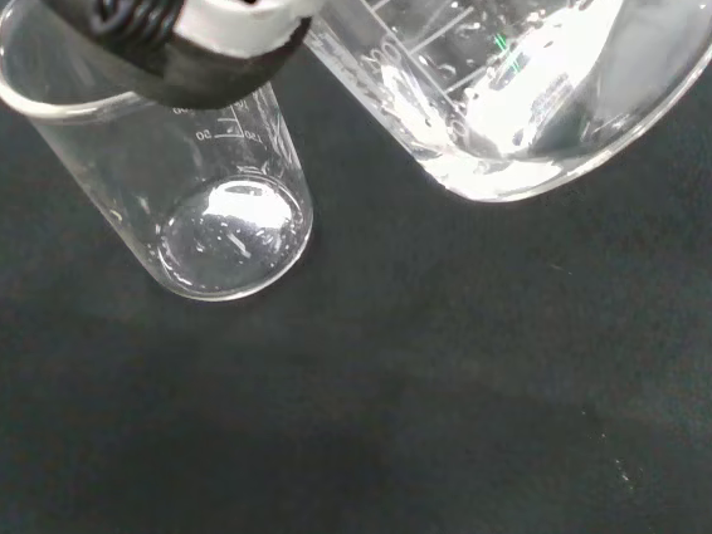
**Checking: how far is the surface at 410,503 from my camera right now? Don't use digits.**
Twenty-one centimetres

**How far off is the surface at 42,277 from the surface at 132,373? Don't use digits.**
Six centimetres

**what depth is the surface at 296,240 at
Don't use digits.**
Twenty-six centimetres

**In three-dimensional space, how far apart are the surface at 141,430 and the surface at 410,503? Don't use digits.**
Nine centimetres

